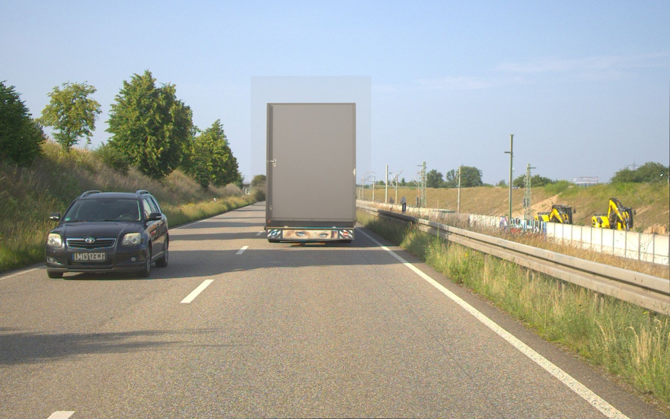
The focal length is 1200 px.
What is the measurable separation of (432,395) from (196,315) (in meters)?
6.16

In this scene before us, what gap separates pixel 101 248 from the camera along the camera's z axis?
20.9 meters

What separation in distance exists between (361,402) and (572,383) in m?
1.94

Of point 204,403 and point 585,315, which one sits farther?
point 585,315

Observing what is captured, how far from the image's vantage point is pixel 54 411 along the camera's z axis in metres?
8.31

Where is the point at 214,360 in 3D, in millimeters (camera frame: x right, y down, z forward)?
(-1061, 1383, 10752)

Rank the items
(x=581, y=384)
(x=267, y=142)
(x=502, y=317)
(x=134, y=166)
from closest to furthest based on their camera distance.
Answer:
(x=581, y=384)
(x=502, y=317)
(x=267, y=142)
(x=134, y=166)

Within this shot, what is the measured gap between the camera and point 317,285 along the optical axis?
1915cm

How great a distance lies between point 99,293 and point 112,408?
30.5ft

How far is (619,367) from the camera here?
999 cm

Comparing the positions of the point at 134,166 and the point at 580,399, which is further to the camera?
the point at 134,166

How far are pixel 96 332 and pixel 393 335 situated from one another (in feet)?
10.5

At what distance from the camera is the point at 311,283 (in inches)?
763

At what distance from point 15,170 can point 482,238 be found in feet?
80.9

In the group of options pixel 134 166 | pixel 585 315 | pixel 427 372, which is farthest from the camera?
pixel 134 166

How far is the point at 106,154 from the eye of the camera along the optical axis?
238 ft

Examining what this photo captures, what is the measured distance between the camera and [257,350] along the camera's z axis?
37.8 feet

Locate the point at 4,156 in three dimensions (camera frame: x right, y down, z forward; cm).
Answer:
(-1258, -185, 4574)

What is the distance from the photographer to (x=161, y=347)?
11.6m

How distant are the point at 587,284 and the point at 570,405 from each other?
16.8 ft

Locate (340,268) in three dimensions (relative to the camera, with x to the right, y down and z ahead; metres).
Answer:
(0.16, 1.22, 23.25)

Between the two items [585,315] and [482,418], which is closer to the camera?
[482,418]

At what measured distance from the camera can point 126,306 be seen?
51.4ft
